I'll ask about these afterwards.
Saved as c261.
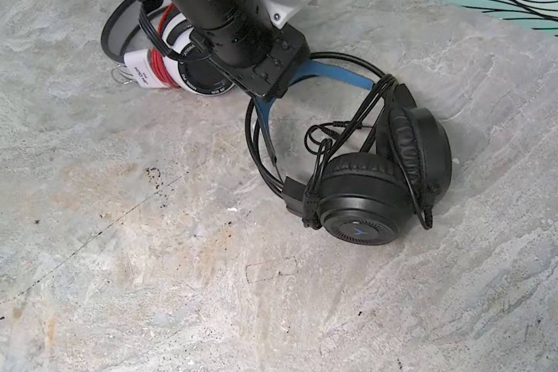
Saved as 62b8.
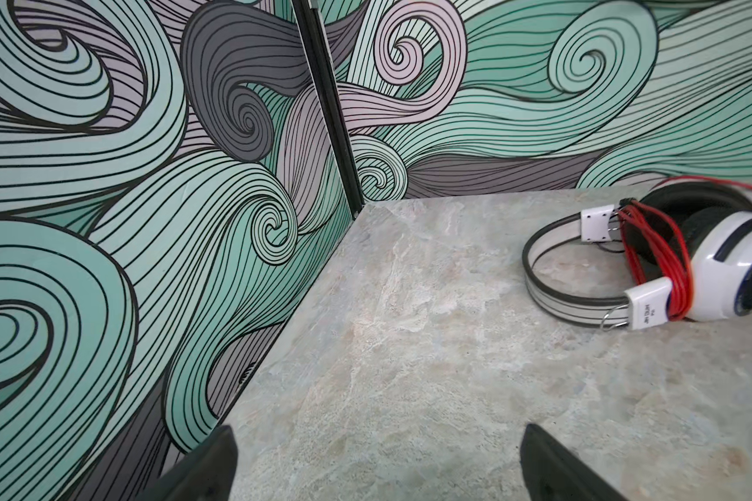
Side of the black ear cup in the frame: right.
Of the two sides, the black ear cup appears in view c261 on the right.
